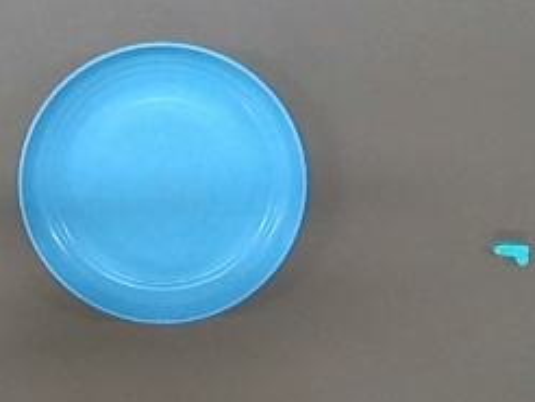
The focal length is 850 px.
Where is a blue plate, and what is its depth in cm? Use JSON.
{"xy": [162, 185], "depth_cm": 59.8}
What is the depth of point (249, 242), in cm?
60.0
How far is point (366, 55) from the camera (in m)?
0.59
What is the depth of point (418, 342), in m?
0.63
